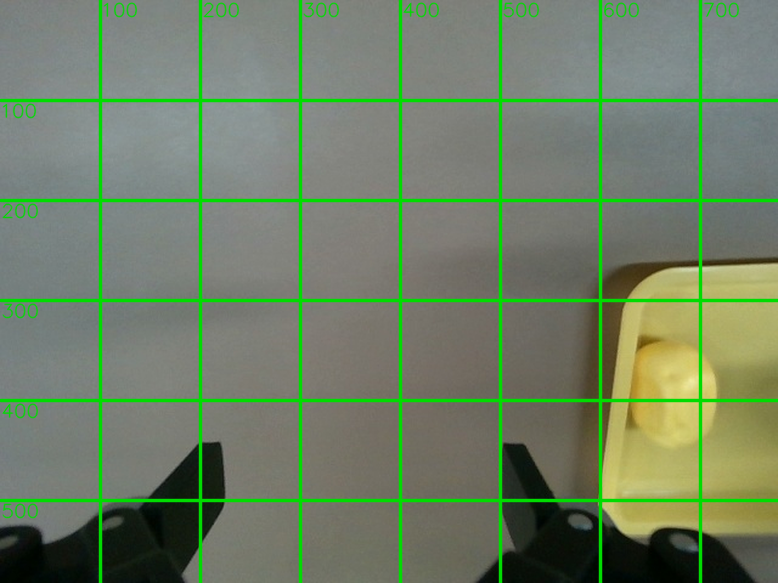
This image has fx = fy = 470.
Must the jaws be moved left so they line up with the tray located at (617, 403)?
no
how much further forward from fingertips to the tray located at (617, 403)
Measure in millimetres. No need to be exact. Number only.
232
